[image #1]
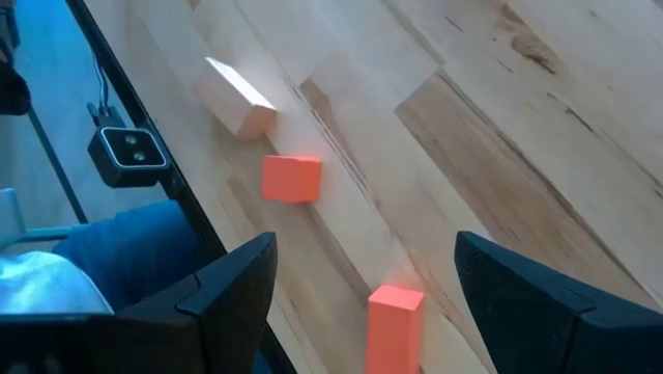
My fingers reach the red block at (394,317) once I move 2.3 cm right, 8.5 cm down and 6.2 cm forward.
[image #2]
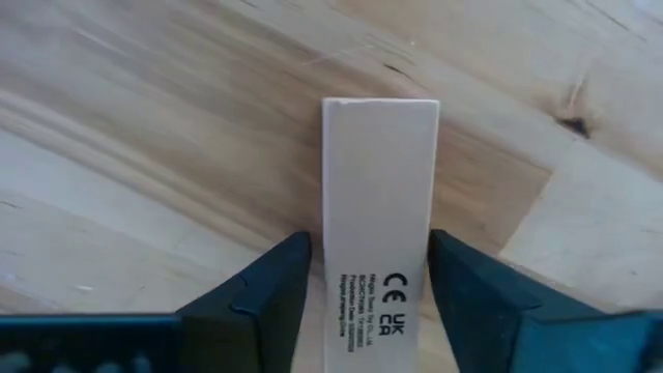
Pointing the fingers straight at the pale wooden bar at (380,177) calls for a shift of 0.1 cm right and 2.7 cm up.
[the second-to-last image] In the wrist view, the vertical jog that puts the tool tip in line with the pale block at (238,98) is 3.1 cm up.
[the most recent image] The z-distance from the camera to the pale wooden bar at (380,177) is 8.9 cm.
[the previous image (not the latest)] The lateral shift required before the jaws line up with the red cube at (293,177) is 4.1 cm left.
